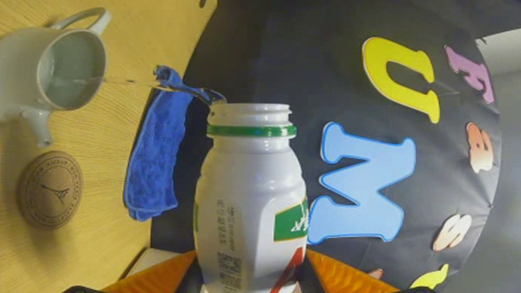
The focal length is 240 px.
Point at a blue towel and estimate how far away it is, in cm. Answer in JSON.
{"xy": [148, 185], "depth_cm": 33.6}
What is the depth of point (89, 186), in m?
0.211
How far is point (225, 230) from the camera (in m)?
0.098
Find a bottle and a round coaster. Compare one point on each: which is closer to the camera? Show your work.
Bottle: pixel (252, 193), depth ≈ 9.3 cm
Round coaster: pixel (51, 181), depth ≈ 14.7 cm
Comparison: 9.3 < 14.7
Closer: bottle
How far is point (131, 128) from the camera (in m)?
0.286
